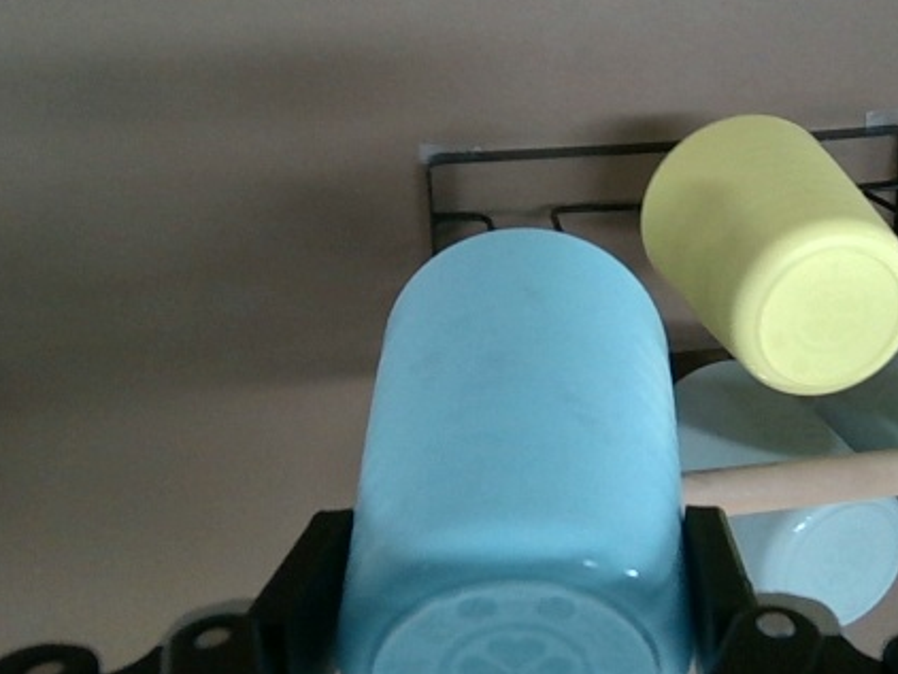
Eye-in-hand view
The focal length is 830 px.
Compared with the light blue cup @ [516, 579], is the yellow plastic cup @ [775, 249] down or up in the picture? Up.
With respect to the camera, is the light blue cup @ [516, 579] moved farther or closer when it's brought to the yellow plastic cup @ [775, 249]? Farther.
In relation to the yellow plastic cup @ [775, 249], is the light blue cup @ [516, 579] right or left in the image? Left.
